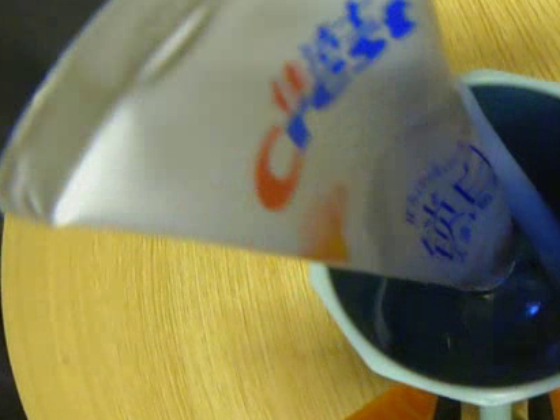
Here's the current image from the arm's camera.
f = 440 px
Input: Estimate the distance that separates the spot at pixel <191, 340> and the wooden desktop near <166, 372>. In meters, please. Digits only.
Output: 0.042
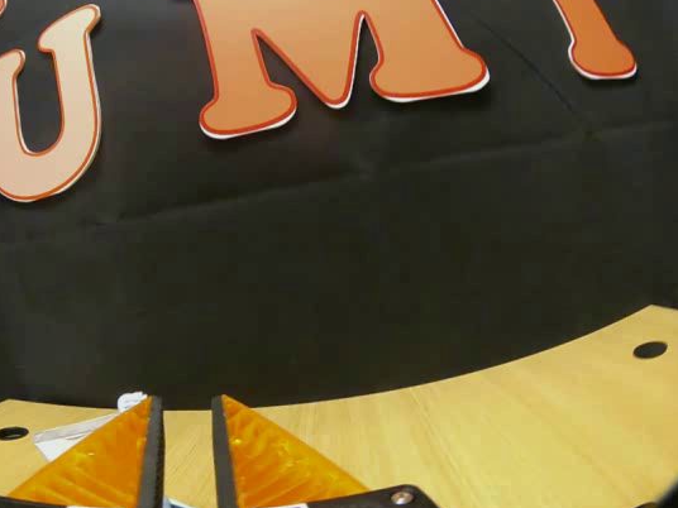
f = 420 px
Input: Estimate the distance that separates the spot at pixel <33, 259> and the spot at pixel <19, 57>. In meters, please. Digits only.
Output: 0.366
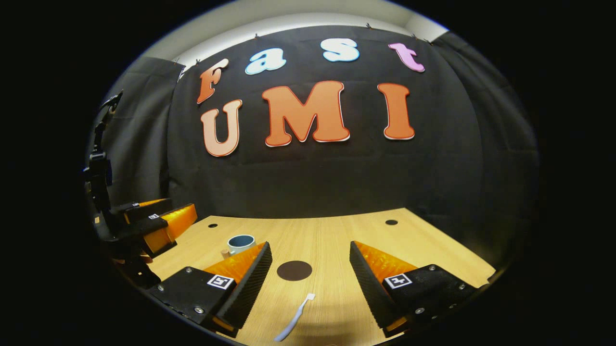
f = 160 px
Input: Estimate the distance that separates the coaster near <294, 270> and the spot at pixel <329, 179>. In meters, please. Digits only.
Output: 0.406
